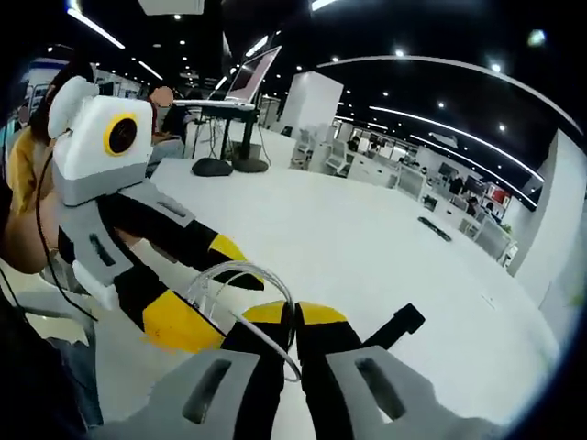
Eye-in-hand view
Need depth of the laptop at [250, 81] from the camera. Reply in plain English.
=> The laptop at [250, 81] is at a depth of 551 mm.
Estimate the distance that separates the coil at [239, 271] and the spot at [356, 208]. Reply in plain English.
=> The vector from the coil at [239, 271] to the spot at [356, 208] has a length of 411 mm.
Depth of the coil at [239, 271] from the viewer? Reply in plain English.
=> The camera sees the coil at [239, 271] at a depth of 123 mm.
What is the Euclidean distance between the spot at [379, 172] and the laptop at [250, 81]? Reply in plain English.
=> Between the spot at [379, 172] and the laptop at [250, 81], the distance is 2461 mm.
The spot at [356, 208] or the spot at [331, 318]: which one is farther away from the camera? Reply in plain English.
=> Of the spot at [356, 208] and the spot at [331, 318], the more remote from the camera is the spot at [356, 208].
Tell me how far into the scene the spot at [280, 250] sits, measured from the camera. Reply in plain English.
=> The camera is separated from the spot at [280, 250] by 240 mm.
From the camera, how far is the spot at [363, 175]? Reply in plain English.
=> The z-distance from the camera to the spot at [363, 175] is 2770 mm.
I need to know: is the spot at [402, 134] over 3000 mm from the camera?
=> Yes
